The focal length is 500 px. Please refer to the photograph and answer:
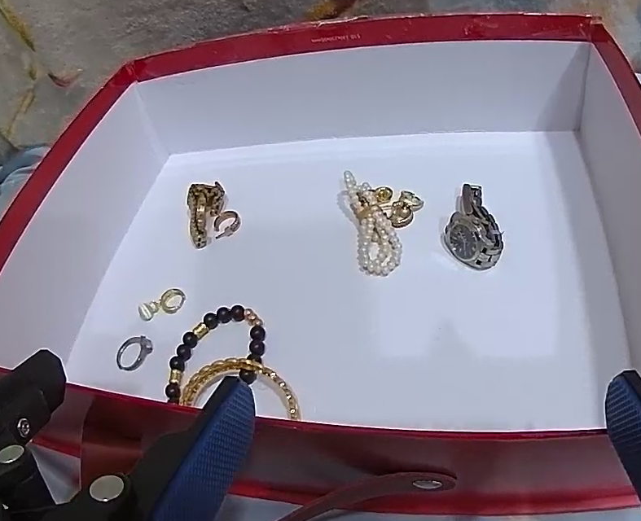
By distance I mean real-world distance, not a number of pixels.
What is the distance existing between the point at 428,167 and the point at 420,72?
0.061 metres

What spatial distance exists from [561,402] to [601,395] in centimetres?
1.9

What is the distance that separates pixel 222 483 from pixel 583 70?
297mm

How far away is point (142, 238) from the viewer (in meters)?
0.334

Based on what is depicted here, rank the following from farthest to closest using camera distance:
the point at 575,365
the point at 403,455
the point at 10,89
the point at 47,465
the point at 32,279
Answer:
the point at 10,89, the point at 32,279, the point at 47,465, the point at 575,365, the point at 403,455

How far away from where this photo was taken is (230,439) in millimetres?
101

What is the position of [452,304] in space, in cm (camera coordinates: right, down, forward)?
(6.5, 2.2, 24.6)

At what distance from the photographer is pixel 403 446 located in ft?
0.421

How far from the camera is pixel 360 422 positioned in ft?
0.727

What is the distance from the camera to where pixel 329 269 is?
27.8 centimetres

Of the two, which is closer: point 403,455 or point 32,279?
point 403,455

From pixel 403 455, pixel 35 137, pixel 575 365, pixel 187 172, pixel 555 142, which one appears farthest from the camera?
pixel 35 137

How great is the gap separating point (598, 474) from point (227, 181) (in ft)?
0.960

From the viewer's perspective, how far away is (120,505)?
0.071 metres

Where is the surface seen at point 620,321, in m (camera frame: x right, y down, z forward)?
(0.144, 0.031, 0.214)

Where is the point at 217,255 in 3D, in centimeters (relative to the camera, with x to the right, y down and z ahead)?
(-6.4, -0.3, 30.6)

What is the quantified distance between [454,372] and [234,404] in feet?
0.474

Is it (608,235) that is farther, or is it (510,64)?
(510,64)

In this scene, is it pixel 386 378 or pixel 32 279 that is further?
pixel 32 279

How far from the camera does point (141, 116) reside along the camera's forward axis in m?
0.355

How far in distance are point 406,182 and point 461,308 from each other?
0.099 metres

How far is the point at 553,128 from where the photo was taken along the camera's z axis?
0.999 feet

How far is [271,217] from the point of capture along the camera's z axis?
0.316 metres
